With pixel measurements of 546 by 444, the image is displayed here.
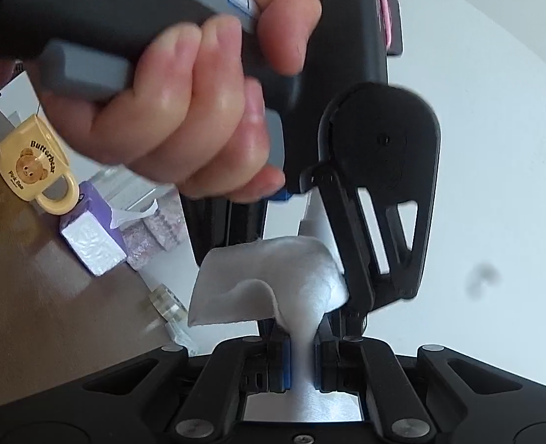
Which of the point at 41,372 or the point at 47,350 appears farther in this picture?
the point at 47,350

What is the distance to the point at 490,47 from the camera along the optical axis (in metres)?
1.184

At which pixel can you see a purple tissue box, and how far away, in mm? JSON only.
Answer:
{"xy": [95, 236], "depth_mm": 484}

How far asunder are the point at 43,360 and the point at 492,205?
43.96 inches

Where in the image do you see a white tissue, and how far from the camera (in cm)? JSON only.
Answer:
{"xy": [268, 283], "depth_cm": 12.7}

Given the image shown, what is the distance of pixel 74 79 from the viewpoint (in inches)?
2.19

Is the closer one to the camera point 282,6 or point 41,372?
point 282,6

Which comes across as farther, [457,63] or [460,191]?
[457,63]

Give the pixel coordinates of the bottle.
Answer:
[315, 216]

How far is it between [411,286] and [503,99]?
4.319ft

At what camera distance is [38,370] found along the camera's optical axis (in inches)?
8.43

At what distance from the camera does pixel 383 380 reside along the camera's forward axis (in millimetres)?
71

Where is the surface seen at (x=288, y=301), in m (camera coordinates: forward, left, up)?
(0.117, -0.005, -0.026)

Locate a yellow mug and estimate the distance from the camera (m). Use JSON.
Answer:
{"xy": [38, 164], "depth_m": 0.383}

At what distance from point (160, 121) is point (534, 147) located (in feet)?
4.439

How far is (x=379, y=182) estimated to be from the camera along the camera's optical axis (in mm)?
130

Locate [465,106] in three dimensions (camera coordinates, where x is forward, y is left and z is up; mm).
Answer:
(1086, -647, 400)

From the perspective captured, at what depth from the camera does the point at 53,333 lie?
275 mm

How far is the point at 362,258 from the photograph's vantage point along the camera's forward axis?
0.144 meters

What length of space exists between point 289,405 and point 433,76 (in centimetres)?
130.2

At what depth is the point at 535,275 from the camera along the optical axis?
0.871m
